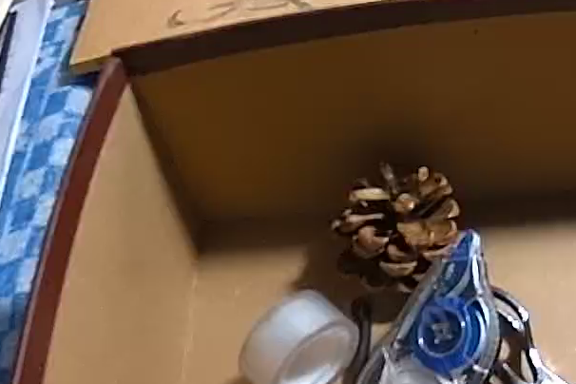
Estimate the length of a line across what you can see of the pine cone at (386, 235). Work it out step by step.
Physical size ≈ 5.3 cm
Edges: (351, 275), (440, 174)
Apparent size = sqrt((440 - 351)^2 + (275 - 174)^2) = 135 px
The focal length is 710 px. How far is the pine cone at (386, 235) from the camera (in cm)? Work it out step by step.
Depth = focal length * physical size / apparent size = 710 * 5.3 / 135 = 27.9 cm
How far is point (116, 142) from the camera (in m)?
0.240
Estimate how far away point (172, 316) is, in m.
0.285
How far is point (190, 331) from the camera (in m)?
0.297
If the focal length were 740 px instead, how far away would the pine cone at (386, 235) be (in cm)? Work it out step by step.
Depth = focal length * physical size / apparent size = 740 * 5.3 / 135 = 29.1 cm
